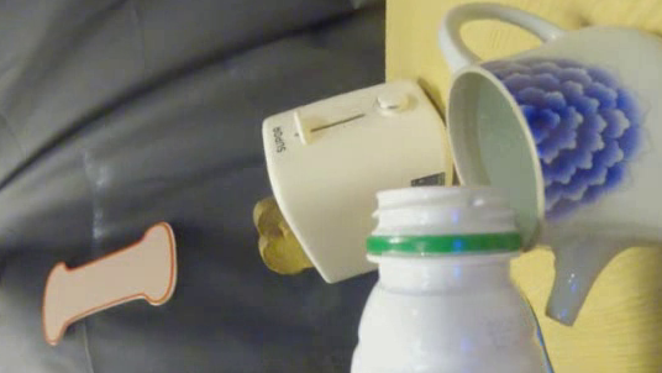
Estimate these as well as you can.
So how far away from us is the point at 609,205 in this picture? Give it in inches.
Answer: 3.8
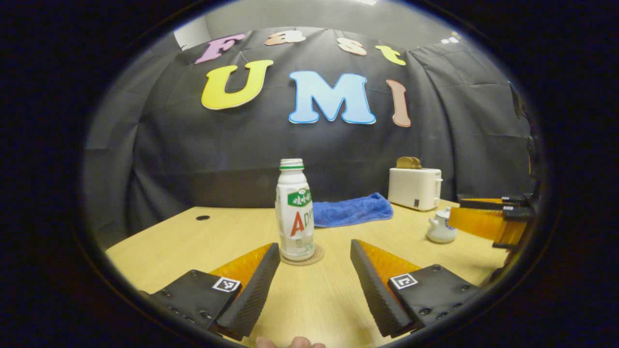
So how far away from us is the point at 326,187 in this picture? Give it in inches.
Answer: 23.9
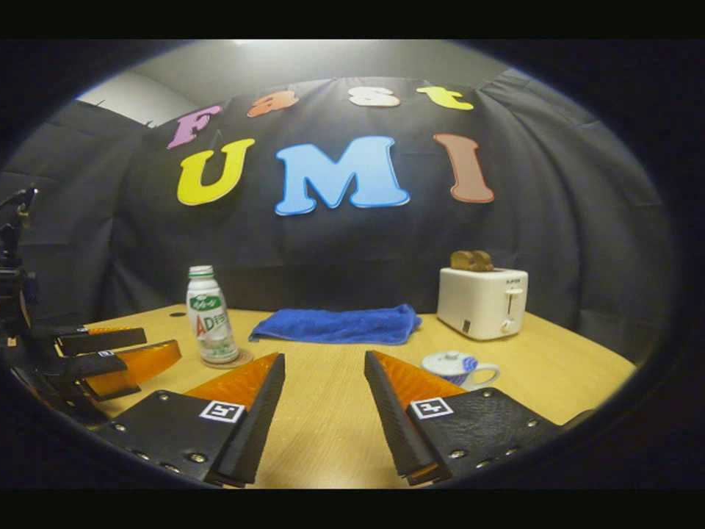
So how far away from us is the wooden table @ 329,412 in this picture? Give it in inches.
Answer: 7.5
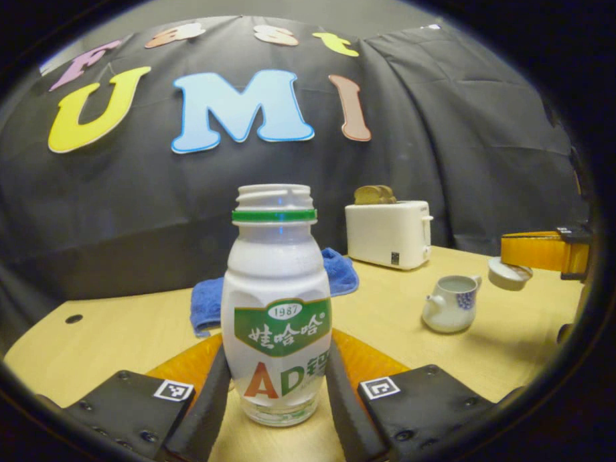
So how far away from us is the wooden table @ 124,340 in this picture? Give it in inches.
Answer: 8.7
